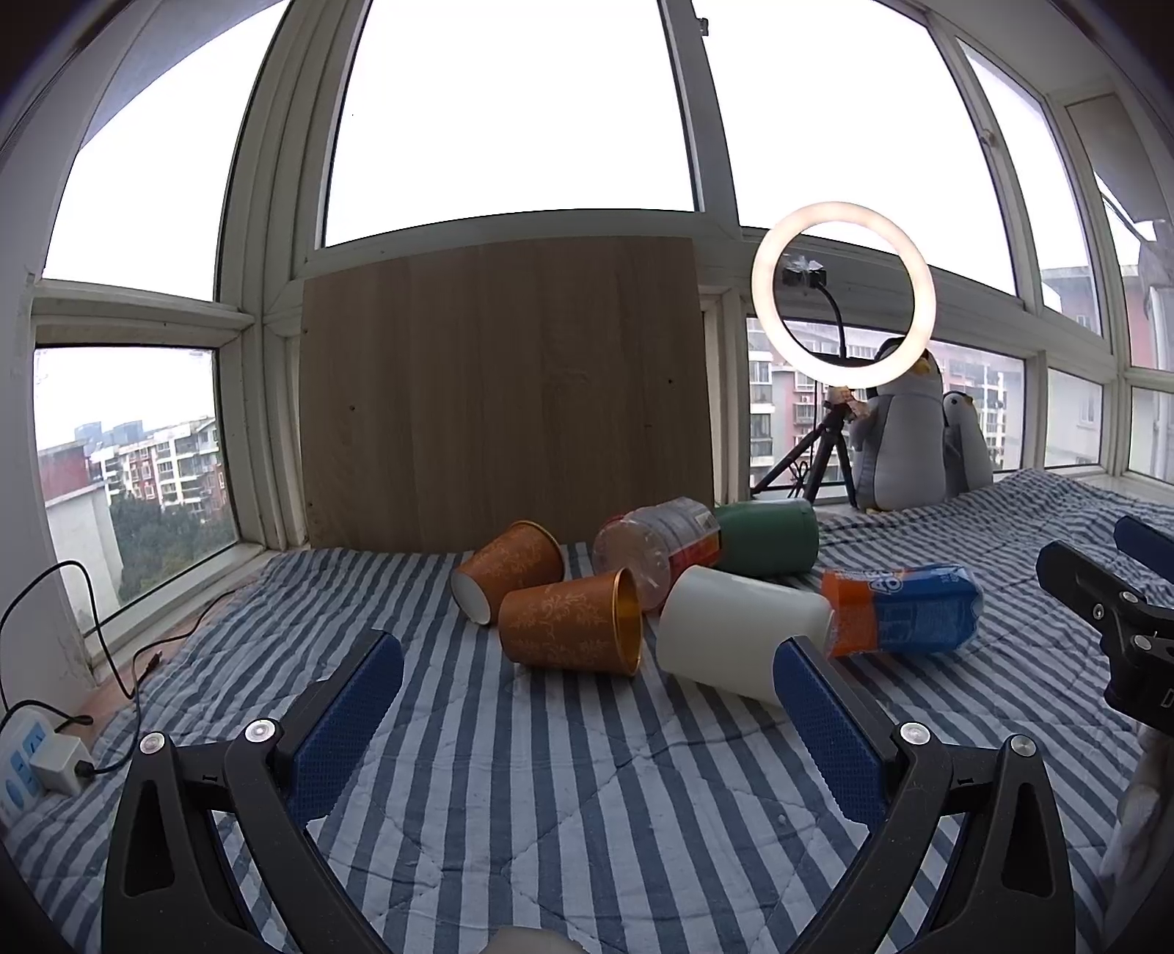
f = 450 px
In a left-right mirrored copy of the photo, which side of the orange patterned cup located at column 585, row 624 is the dark green cup located at column 768, row 538 on, left or right?
left

If this photo were flipped left-to-right, would the orange patterned cup located at column 585, row 624 appear to the left or right of the dark green cup located at column 768, row 538?
right

Would a depth camera at this viewpoint give the orange patterned cup located at column 585, row 624 a lesser depth reading than the dark green cup located at column 768, row 538?
yes

